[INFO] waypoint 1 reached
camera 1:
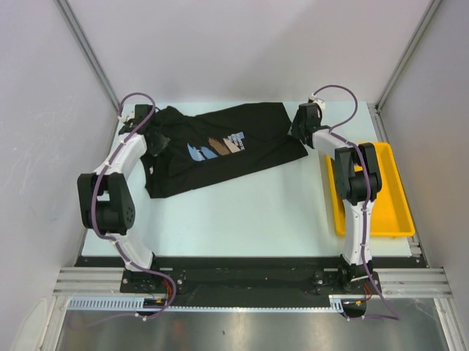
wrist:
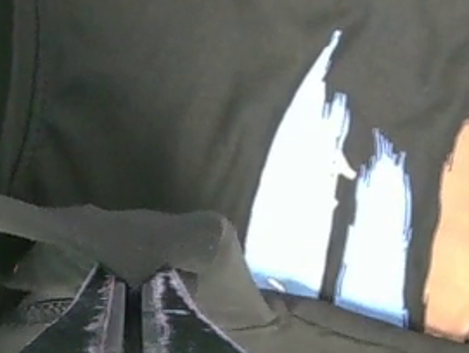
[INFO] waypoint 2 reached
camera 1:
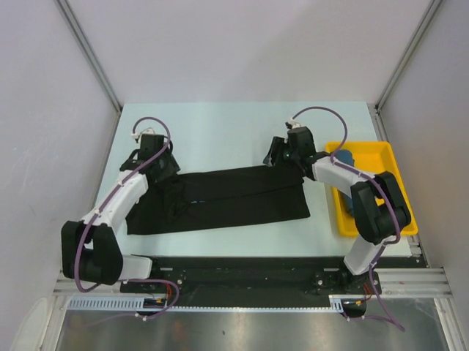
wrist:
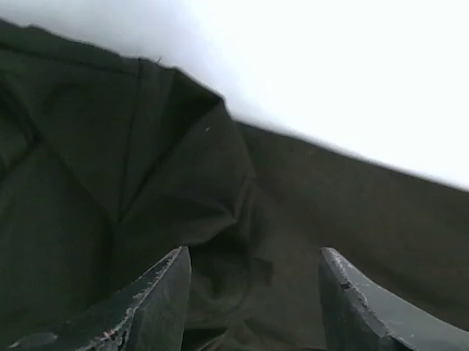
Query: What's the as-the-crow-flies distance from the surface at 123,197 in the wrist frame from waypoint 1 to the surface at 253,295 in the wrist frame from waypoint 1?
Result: Close to 70 millimeters.
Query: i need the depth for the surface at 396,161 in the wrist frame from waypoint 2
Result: It's about 279 millimeters away.
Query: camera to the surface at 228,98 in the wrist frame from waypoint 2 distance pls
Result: Maybe 254 millimeters.
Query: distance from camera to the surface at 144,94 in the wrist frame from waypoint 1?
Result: I'd estimate 244 millimeters.
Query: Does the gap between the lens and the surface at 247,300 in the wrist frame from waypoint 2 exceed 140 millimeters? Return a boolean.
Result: True
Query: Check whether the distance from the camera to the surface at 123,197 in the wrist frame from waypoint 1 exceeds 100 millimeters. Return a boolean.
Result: True
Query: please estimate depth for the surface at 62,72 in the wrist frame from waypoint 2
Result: Roughly 218 millimeters from the viewpoint.
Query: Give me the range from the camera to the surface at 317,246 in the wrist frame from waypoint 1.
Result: Around 299 millimeters.
